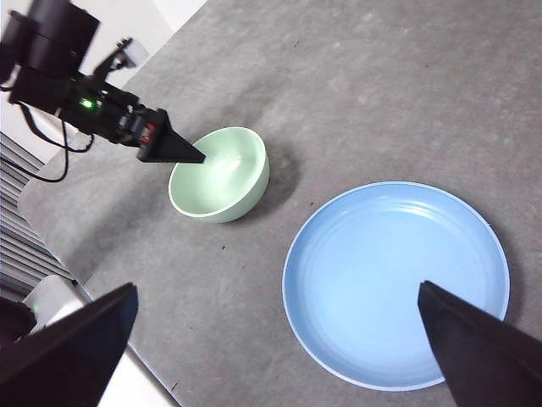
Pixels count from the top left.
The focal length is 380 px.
How far ahead, along the approach direction, is the green bowl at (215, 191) from the gripper fingers?
a. 10.0 inches
b. 34.2 inches
c. 22.8 inches
d. 15.1 inches
-> d
The gripper needs to line up with the blue plate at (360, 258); what side-to-side move does that take?
a. 3.3 inches left
b. 3.3 inches right
-> b
What's the left-right separation from the fingertips to the green bowl?
a. 3.3 inches right
b. 3.3 inches left
-> b
